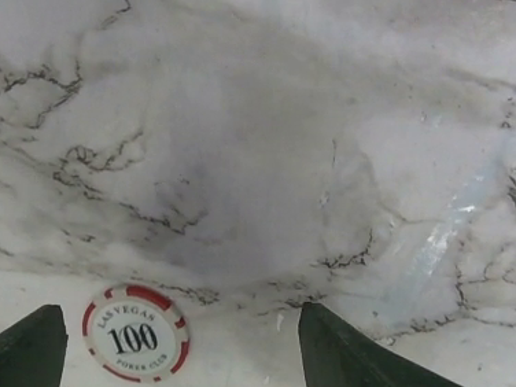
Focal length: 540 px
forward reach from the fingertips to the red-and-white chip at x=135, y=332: 2 cm
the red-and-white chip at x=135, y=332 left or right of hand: left
